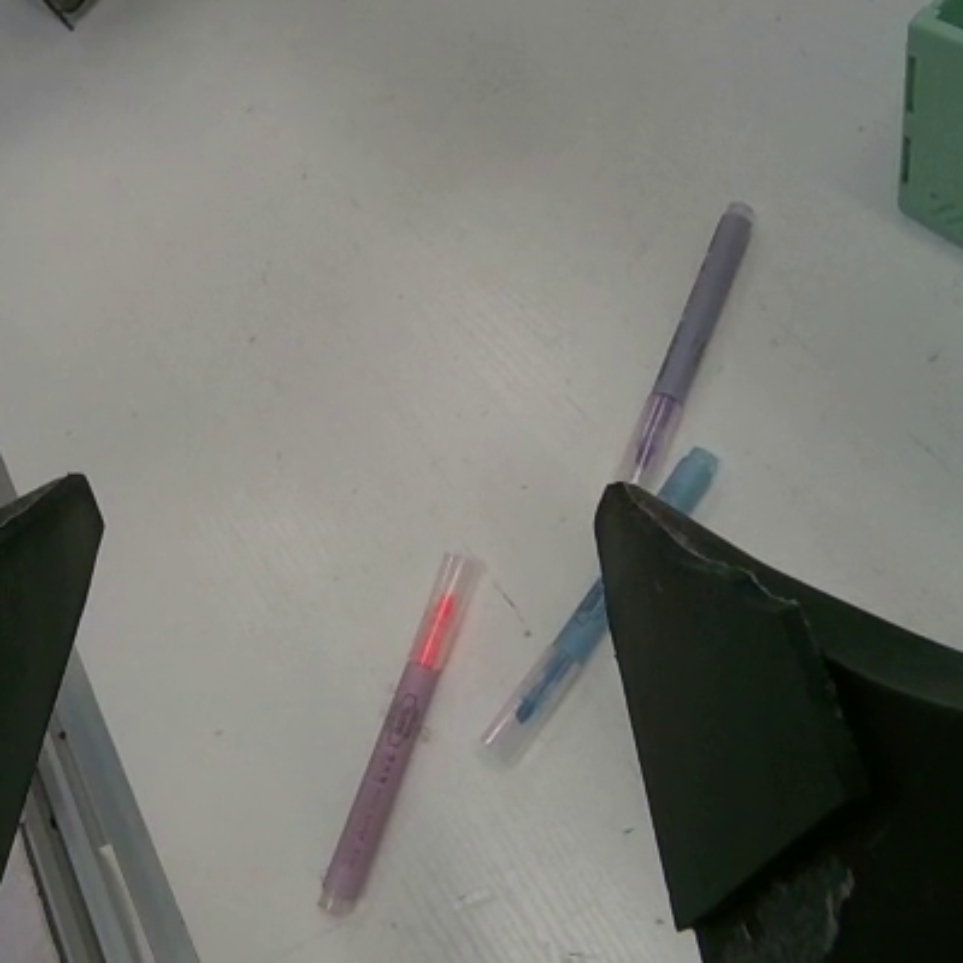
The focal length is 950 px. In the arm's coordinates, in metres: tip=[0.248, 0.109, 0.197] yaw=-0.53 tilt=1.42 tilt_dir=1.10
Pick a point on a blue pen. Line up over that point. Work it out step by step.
Blue pen: at (559, 668)
Going straight down, the gripper lands at: (585, 719)
Gap right in the image ≈ -0.006 m
Gap up in the image ≈ 0.015 m
Image right, in the arm's axes = (cos(yaw), sin(yaw)) = (cos(-0.53), sin(-0.53)) = (0.863, -0.506)
Image up, in the arm's axes = (-sin(yaw), cos(yaw)) = (0.506, 0.863)
Move = gap right × image right + gap up × image up = -0.006 × (0.863, -0.506) + 0.015 × (0.506, 0.863) = (0.002, 0.016) m
Target = tip + move = (0.248, 0.109) + (0.002, 0.016) = (0.250, 0.125) m
Distance to move = √(0.002² + 0.016²) = 0.016 m
Lined up before the move (within 0.02 m)? 0.016 < 0.02, so yes
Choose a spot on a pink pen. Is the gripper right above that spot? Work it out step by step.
Pink pen: at (345, 879)
Going straight down, the gripper lands at: (585, 719)
Gap right in the image ≈ -0.082 m
Gap up in the image ≈ -0.044 m
Image right, in the arm's axes = (cos(yaw), sin(yaw)) = (cos(-0.53), sin(-0.53)) = (0.863, -0.506)
Image up, in the arm's axes = (-sin(yaw), cos(yaw)) = (0.506, 0.863)
Move = gap right × image right + gap up × image up = -0.082 × (0.863, -0.506) + (-0.044) × (0.506, 0.863) = (-0.093, 0.004) m
Target = tip + move = (0.248, 0.109) + (-0.093, 0.004) = (0.155, 0.113) m
Distance to move = √((-0.093)² + 0.004²) = 0.093 m
Lined up (within 0.02 m)? 0.093 ≥ 0.02, so no
